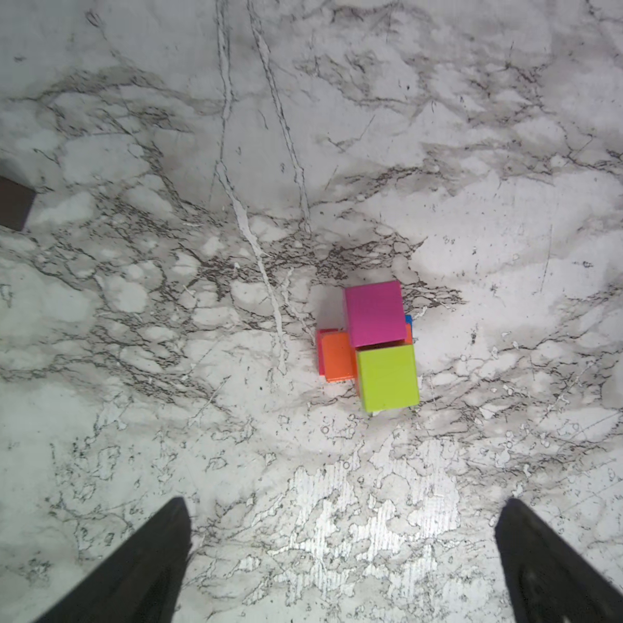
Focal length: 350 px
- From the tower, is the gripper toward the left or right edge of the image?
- left
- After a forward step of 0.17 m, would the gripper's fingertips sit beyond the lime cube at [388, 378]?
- yes
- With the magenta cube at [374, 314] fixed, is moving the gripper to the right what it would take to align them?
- yes
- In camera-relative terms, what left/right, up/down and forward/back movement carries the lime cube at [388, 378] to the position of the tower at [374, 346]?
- left 0.007 m; up 0.015 m; forward 0.006 m
